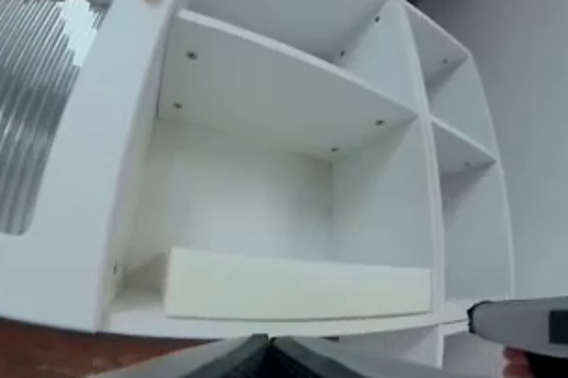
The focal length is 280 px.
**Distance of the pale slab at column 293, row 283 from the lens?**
26.1cm

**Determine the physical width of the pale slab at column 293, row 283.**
5.9cm

